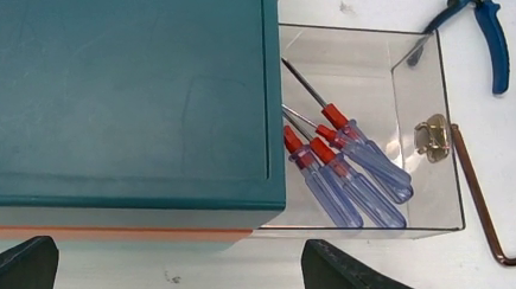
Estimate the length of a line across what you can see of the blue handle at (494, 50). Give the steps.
Physical span ≈ 10.6 cm
Edge pixels: (485, 1), (502, 92)
Span in the image = √((502 - 485)² + (92 - 1)²) = 93 px
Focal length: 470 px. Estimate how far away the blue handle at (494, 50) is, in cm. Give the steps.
Distance from the camera = focal length × physical span / span in the image = 470 × 10.6 / 93 = 53.6 cm
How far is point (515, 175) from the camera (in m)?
0.487
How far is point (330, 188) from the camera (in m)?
0.368
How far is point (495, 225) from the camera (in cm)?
47.3
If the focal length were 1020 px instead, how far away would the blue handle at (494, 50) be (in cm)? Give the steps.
Distance from the camera = focal length × physical span / span in the image = 1020 × 10.6 / 93 = 116.3 cm
